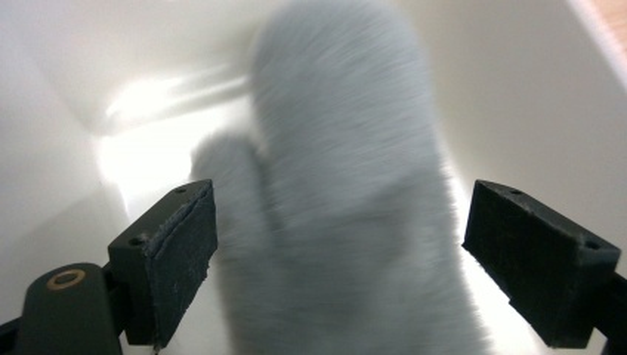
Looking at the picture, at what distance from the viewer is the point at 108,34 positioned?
150 mm

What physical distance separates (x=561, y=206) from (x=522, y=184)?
0.020 meters

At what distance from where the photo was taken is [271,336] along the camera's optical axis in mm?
149

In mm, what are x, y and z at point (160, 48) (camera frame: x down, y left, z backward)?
(-68, 80, -168)

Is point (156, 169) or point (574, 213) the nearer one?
point (574, 213)

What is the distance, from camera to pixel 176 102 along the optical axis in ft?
0.593

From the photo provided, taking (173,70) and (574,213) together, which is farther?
(173,70)

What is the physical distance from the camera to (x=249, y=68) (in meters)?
0.187

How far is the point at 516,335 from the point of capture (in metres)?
0.173

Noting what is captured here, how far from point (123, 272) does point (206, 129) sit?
0.130 metres

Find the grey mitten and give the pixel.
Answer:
[348, 222]

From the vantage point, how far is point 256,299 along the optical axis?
0.157 metres

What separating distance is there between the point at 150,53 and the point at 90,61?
0.090 ft

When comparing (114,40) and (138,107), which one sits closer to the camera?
(114,40)

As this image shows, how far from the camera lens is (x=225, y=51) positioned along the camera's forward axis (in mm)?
185

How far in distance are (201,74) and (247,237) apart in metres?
0.098

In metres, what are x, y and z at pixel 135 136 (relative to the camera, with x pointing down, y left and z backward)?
(-0.022, 0.096, -0.173)

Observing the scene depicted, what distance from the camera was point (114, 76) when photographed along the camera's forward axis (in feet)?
0.547
